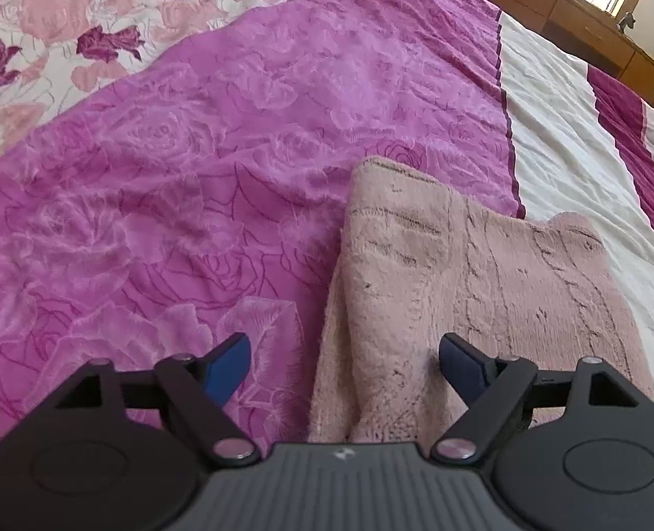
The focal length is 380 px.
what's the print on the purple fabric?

It has a print of large roses with dark outlines.

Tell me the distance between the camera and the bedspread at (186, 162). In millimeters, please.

259

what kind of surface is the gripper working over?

a bed with covers on it

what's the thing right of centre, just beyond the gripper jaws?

It's a folded pale pink knitted item, probably a garment.

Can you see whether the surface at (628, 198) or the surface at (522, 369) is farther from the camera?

surface at (628, 198)

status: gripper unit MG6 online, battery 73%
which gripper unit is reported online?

MG6

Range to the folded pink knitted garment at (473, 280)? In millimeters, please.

205

